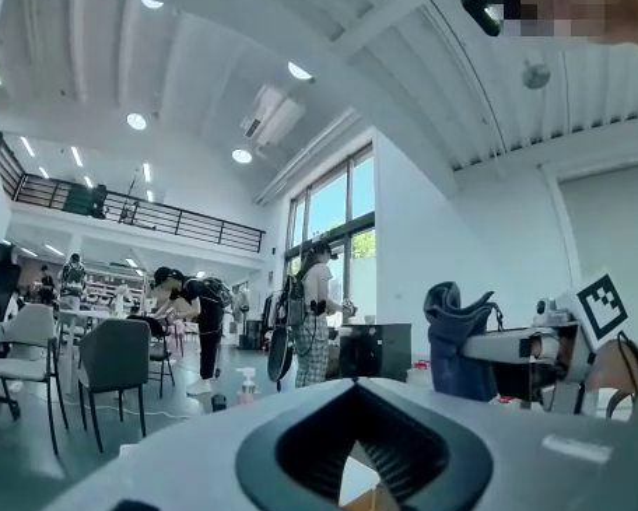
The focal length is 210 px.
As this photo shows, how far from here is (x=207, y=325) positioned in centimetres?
212.2

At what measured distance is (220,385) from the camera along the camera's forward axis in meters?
2.216

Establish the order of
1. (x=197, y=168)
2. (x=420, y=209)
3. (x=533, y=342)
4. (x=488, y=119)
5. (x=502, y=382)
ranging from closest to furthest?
1. (x=533, y=342)
2. (x=502, y=382)
3. (x=488, y=119)
4. (x=420, y=209)
5. (x=197, y=168)

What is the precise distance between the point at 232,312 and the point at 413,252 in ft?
17.113

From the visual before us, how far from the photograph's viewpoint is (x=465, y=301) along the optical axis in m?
1.905

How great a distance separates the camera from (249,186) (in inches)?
264.96

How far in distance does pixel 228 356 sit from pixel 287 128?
5233mm

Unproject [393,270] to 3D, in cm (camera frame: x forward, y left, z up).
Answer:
(275.8, -102.0, -20.2)

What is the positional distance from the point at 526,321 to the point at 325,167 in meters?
4.951

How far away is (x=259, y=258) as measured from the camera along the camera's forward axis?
6621 mm

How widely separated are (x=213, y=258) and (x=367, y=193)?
448.5cm

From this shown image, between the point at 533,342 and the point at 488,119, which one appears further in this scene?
the point at 488,119

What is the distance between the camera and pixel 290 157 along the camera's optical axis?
5.911 m

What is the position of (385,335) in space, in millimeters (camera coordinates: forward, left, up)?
(1714, -579, -704)

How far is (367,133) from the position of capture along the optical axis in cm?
395.7

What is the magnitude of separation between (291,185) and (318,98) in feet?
7.832

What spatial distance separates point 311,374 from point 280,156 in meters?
5.768

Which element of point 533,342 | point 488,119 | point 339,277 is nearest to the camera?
point 533,342

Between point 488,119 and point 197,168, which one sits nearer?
point 488,119

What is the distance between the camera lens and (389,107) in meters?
1.441

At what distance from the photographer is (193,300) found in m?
2.008

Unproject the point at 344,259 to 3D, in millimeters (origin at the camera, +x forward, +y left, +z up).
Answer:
(3969, -486, -75)

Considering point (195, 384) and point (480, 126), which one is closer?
point (480, 126)
